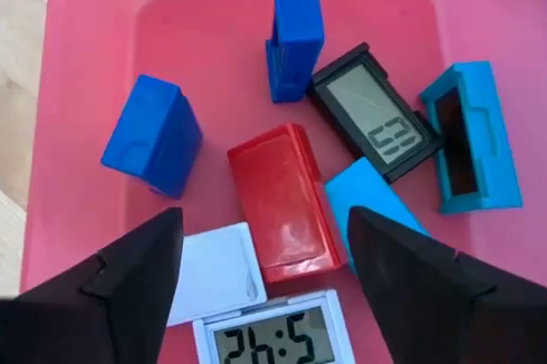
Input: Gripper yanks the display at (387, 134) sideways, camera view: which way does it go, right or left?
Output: Left.
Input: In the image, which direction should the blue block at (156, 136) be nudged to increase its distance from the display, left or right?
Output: Left.
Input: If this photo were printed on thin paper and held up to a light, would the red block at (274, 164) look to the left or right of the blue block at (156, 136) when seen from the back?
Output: Left.
